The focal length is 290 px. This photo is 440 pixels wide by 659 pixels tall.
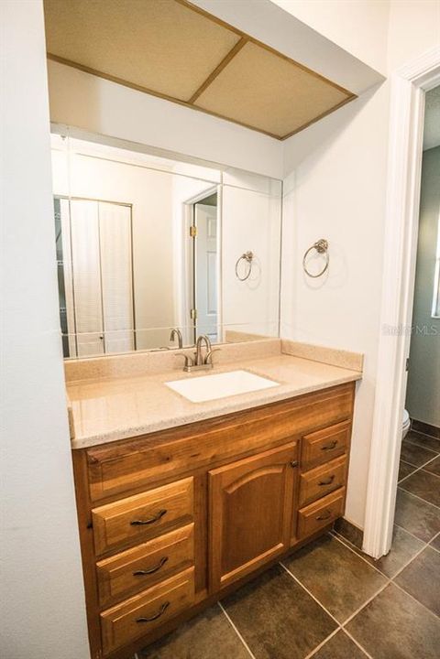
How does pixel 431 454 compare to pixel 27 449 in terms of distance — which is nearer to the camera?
pixel 27 449

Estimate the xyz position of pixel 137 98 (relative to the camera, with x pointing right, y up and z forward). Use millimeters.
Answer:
(-370, 1033, 1298)

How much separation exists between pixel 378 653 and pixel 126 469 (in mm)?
1109

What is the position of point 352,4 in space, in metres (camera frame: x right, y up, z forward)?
(0.49, 1.21, 1.08)

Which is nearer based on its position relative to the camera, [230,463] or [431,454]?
[230,463]

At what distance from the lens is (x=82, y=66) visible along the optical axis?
1155mm

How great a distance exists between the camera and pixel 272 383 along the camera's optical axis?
1338 mm

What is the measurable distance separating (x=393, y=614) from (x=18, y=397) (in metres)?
1.58

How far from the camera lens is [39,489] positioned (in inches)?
29.3

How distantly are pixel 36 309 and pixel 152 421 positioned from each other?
448 mm

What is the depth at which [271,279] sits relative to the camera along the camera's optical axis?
1.89 m

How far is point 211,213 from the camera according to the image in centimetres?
167

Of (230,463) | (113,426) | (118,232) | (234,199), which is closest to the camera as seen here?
(113,426)

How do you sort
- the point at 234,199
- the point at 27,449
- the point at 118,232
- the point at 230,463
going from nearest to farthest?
the point at 27,449 < the point at 230,463 < the point at 118,232 < the point at 234,199

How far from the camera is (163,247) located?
1533 millimetres

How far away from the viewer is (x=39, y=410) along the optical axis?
721 millimetres

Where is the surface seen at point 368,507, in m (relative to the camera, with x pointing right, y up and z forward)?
(0.72, -0.87, 1.41)

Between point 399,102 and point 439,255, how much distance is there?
1.62m

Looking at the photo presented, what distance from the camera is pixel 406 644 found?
1.04 metres

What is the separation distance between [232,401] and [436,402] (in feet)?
7.54

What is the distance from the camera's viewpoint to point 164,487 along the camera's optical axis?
94 centimetres

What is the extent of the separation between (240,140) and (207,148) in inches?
9.0

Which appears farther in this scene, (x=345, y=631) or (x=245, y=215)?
(x=245, y=215)
